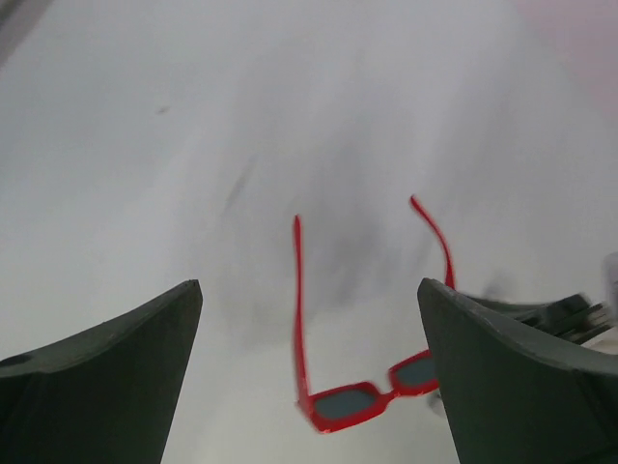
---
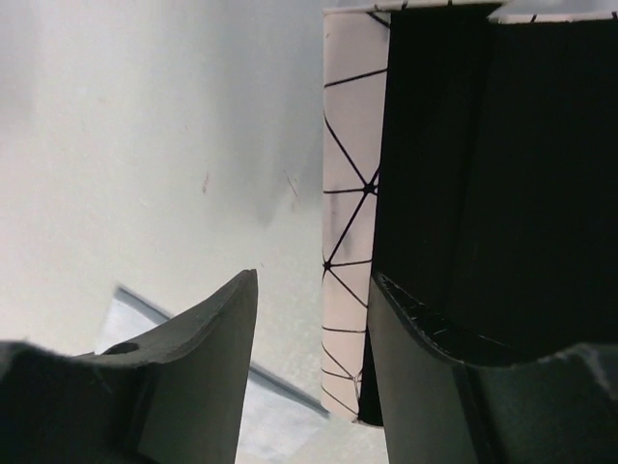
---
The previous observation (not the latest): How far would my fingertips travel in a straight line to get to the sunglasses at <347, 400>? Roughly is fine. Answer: Approx. 173 millimetres.
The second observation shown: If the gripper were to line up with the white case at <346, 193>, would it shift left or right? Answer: Right.
